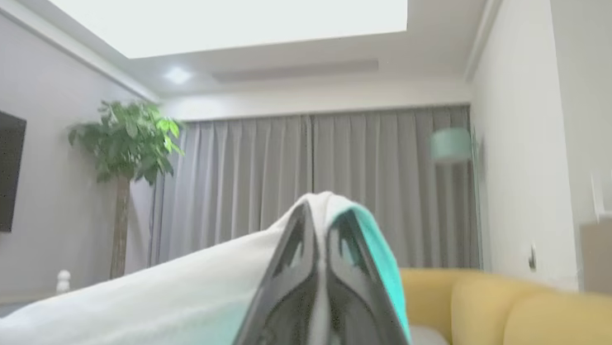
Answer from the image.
Farther one, the potted plant at pixel (x=125, y=142) or the point at (x=578, y=11)? -> The potted plant at pixel (x=125, y=142).
Is the distance from the camera to the point at (x=289, y=174) greater than the distance to the point at (x=191, y=27)? -> Yes.
distance the potted plant at pixel (x=125, y=142) and the point at (x=578, y=11) -> About 2.96 m.
Which one is deeper in the image, the point at (x=253, y=130) or the point at (x=568, y=295)? -> The point at (x=253, y=130).
Range to the point at (x=408, y=252)? -> About 3.32 m.
Tell me the distance from the viewpoint to the point at (x=92, y=196). -> About 3.16 m.
